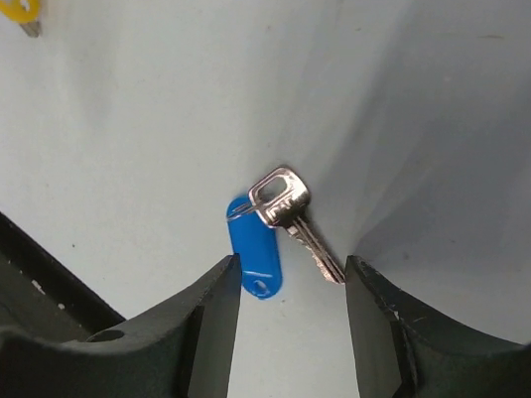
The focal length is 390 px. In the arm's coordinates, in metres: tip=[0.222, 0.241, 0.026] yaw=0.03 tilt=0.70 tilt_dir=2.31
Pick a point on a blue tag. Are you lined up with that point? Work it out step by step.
Blue tag: at (253, 239)
Going straight down, the gripper lands at: (308, 248)
Offset right in the picture ≈ -0.024 m
Offset up in the picture ≈ 0.001 m
Picture right, in the arm's axes = (cos(yaw), sin(yaw)) = (cos(0.03), sin(0.03)) = (1.000, 0.030)
Picture up, in the arm's axes = (-sin(yaw), cos(yaw)) = (-0.030, 1.000)
Move = offset right · picture right + offset up · picture up = -0.024 · (1.000, 0.030) + 0.001 · (-0.030, 1.000) = (-0.024, 0.000) m
New position = tip + move = (0.222, 0.241) + (-0.024, 0.000) = (0.198, 0.241) m
Distance to move = √((-0.024)² + 0.000²) = 0.024 m
Lined up (within 0.02 m)? 0.024 ≥ 0.02, so no
